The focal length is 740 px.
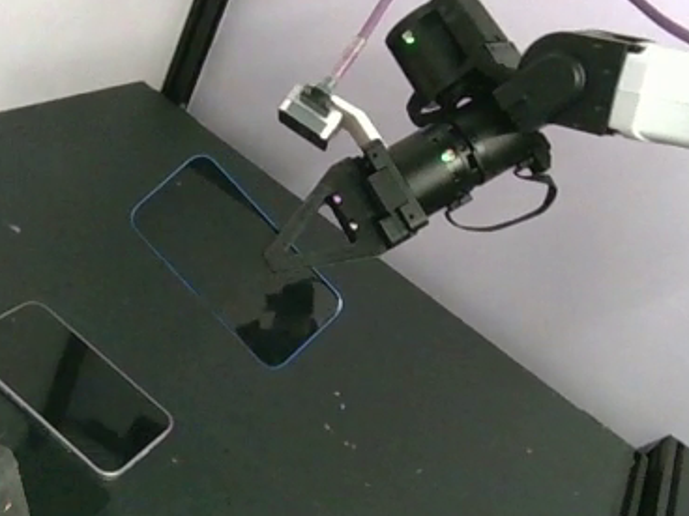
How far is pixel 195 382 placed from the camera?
58.4 centimetres

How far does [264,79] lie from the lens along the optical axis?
87.7 centimetres

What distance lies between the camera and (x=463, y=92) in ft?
1.646

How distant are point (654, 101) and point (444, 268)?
44.3 centimetres

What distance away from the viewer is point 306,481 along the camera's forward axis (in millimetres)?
558

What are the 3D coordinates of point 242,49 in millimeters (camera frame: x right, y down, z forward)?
(-122, -250, 879)

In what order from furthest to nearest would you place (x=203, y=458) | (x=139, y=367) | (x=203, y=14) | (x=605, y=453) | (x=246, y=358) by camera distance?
(x=203, y=14)
(x=605, y=453)
(x=246, y=358)
(x=139, y=367)
(x=203, y=458)

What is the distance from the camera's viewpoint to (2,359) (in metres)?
0.514

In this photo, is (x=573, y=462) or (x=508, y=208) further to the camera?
(x=508, y=208)

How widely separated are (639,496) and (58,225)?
0.611m

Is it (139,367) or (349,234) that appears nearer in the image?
(349,234)

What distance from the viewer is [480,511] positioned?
61.4 centimetres

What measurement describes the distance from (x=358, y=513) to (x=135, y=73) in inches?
22.93

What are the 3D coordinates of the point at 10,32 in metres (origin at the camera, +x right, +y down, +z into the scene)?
(-0.305, -0.206, 0.672)

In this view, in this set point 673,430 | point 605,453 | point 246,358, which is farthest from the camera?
point 673,430

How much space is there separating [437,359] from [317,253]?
0.965 ft

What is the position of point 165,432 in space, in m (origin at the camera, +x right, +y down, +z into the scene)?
(-0.128, 0.125, 0.530)

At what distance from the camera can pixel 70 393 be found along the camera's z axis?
51.7 cm

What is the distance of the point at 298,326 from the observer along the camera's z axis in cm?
51.4

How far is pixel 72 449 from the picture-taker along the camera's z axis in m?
0.487

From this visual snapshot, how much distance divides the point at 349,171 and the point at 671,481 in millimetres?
519

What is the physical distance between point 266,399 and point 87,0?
43.6 cm

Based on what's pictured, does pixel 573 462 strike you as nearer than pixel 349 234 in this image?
No
